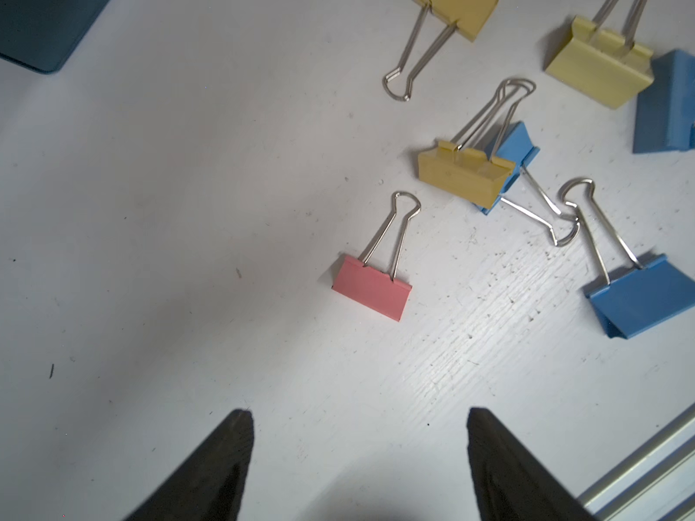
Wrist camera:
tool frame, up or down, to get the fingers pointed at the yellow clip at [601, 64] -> up
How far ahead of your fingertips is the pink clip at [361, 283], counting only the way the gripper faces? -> 4.3 in
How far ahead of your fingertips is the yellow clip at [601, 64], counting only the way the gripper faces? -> 5.3 in
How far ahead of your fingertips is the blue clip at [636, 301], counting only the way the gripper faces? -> 3.4 in
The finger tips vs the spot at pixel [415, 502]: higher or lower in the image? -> higher
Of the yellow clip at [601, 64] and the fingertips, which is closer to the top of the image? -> the yellow clip at [601, 64]
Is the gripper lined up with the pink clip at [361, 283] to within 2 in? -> yes
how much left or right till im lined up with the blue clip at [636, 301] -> right: 6.8 in
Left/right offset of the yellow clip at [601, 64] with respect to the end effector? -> right: 5.5 in
